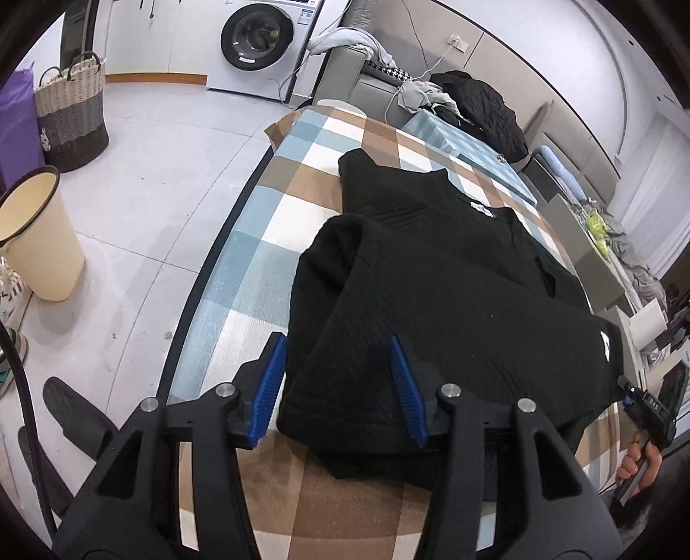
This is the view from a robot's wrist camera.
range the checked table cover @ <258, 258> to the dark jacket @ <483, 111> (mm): 2038
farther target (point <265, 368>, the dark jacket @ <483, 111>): dark jacket @ <483, 111>
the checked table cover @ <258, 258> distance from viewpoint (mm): 201
